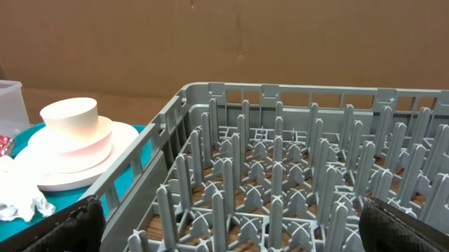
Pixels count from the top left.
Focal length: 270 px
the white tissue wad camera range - 32.5 cm
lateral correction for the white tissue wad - 27.7 cm to the left
